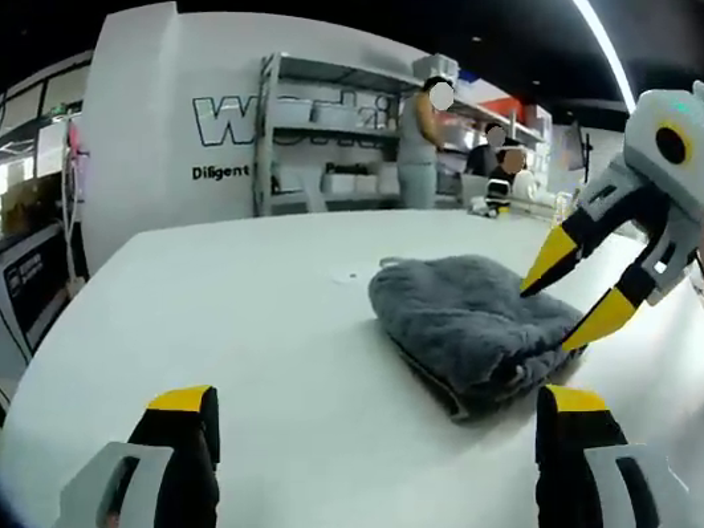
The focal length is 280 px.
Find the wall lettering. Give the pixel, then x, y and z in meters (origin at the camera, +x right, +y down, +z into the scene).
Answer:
[231,122], at (-1.097, -1.249, 2.125)

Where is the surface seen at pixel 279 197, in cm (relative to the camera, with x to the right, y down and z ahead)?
(-56.5, -51.2, 208.0)

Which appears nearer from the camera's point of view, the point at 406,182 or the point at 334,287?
the point at 334,287

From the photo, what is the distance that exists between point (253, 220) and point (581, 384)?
91.3cm

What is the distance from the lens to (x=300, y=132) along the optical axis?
8.060 ft

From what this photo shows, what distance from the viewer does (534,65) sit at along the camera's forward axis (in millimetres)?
2487

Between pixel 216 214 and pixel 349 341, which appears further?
pixel 216 214

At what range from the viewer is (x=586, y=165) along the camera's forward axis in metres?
1.539

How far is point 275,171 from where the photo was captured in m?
2.257

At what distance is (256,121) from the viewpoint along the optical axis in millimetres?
2224

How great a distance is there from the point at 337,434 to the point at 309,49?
304.3 centimetres

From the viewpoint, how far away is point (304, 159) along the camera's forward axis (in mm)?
2563

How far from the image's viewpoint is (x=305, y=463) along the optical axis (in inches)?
5.36

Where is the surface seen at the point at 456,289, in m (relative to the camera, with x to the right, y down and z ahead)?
(0.099, 0.025, 0.255)

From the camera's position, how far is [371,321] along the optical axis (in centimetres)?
30.3

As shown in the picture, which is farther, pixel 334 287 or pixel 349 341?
pixel 334 287

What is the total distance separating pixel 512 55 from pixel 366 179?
8.650 ft

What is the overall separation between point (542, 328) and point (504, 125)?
406.3cm
